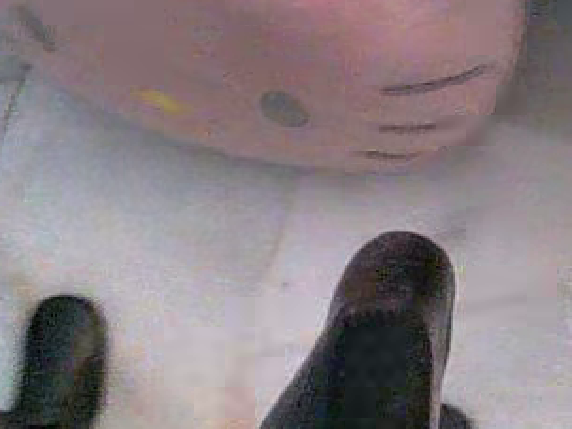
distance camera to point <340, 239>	25.7 inches
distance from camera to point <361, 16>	16.6 inches
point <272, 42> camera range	17.9 inches
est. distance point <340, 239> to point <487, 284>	5.1 inches
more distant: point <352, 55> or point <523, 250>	Point <523, 250>
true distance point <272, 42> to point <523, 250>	11.7 inches
